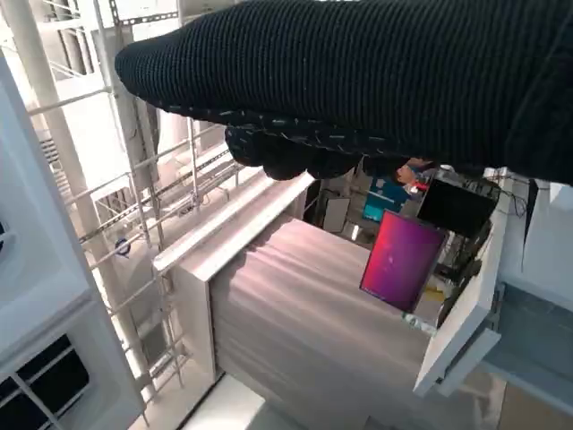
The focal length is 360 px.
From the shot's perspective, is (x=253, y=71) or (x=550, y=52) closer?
(x=550, y=52)

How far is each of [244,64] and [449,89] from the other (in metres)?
0.04

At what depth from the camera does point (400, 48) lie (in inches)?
2.41

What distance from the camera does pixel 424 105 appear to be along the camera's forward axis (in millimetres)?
63

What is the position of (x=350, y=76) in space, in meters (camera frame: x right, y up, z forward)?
(0.012, 0.025, 0.065)

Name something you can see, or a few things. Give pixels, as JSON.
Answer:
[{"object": "pink screen", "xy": [402, 261]}]

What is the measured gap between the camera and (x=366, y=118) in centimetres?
6.8

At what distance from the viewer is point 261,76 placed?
0.07 m

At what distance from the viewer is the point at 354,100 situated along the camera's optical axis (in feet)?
0.22

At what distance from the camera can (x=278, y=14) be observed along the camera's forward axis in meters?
0.07

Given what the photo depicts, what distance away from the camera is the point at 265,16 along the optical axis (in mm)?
70

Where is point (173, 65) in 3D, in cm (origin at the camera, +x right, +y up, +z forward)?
(-2.5, 3.3, 8.1)

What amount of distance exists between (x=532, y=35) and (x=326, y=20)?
0.03 m

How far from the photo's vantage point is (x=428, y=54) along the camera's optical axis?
6.0cm
